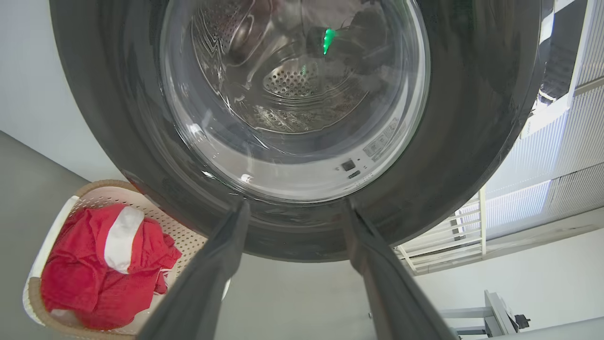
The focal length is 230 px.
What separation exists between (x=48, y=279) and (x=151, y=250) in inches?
5.13

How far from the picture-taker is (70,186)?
0.394 meters

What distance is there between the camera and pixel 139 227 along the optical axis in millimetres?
333

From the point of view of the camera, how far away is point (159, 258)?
1.173ft

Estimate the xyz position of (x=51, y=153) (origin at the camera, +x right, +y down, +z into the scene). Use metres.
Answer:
(-0.421, -0.021, 0.369)

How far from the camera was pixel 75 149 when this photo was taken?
0.360 m

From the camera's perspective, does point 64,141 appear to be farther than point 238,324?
No

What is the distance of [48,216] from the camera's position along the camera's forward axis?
355 mm

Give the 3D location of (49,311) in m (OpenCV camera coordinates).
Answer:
(-0.336, 0.195, 0.284)

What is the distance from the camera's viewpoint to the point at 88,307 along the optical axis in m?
0.308

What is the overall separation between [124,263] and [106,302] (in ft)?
0.271

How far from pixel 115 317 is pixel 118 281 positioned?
0.172 feet

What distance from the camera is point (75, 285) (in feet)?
1.006

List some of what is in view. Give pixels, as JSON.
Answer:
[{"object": "drum", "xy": [302, 84]}]

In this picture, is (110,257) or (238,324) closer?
(110,257)

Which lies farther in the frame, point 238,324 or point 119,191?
point 238,324

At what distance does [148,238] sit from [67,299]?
0.125 metres

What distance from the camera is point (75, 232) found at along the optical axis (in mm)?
313
